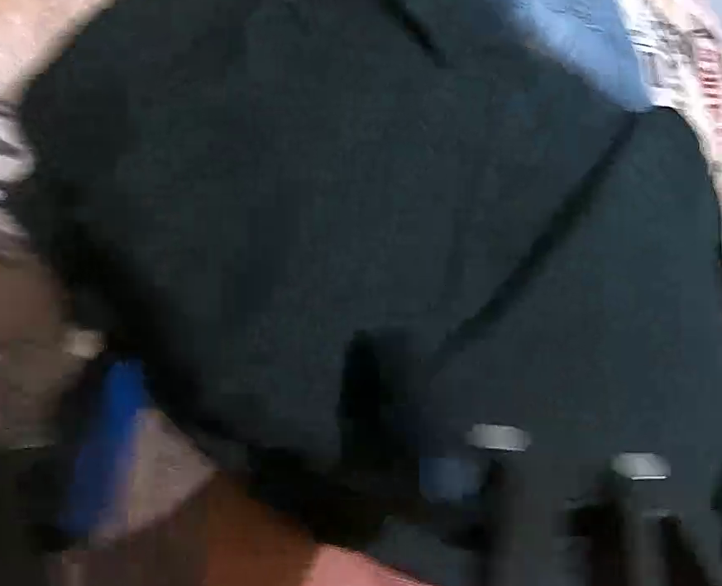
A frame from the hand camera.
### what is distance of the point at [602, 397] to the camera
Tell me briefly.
Somewhere near 16.7 centimeters.

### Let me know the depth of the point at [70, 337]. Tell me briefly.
Somewhere near 9.1 centimeters.

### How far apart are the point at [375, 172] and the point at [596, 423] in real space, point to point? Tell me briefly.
11.8 centimeters

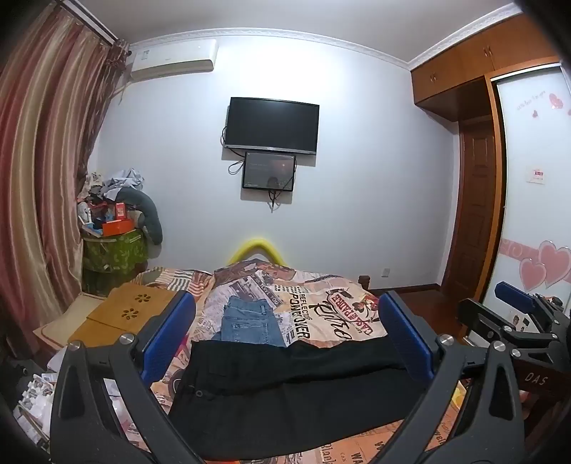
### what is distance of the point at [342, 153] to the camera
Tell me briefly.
Somewhere near 174.7 centimeters.

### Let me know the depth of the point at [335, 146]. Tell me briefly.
Somewhere near 172.9 centimeters.

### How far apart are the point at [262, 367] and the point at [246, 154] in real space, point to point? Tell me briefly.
148.2 centimeters

